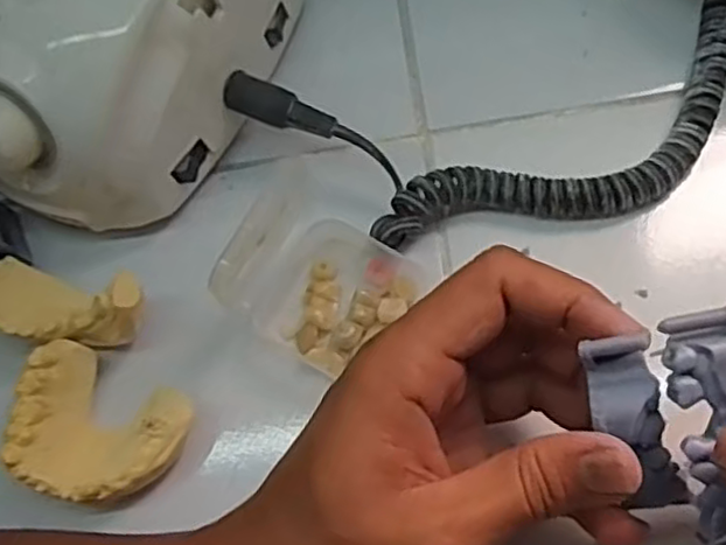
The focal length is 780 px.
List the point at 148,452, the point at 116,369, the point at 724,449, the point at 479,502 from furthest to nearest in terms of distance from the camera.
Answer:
the point at 116,369
the point at 148,452
the point at 479,502
the point at 724,449

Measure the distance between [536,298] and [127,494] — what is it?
0.555 feet

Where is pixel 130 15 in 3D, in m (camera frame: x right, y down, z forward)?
(-0.081, -0.090, 0.292)

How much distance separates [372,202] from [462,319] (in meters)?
0.120

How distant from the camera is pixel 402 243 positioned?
32.2 centimetres

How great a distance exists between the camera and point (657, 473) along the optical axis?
0.229 meters

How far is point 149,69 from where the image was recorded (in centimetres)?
29.8

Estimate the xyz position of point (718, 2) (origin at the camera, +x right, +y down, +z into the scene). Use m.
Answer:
(0.154, -0.117, 0.330)

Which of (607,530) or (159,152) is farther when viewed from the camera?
(159,152)

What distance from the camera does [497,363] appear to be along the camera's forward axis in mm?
256

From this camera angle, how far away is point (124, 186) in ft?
1.043

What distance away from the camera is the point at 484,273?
230 mm

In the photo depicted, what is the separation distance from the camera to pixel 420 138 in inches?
13.49

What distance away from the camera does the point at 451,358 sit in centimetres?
23.1

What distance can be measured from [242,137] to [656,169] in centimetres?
17.7

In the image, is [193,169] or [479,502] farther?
[193,169]

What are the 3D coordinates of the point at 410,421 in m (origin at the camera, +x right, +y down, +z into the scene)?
(0.014, 0.044, 0.229)

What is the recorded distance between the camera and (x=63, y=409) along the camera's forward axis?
304 millimetres

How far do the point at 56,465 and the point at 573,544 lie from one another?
19.2cm

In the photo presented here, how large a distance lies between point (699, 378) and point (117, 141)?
0.731 ft

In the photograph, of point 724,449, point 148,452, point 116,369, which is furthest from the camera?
point 116,369

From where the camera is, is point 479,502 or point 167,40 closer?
point 479,502

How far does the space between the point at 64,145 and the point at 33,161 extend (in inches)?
0.60
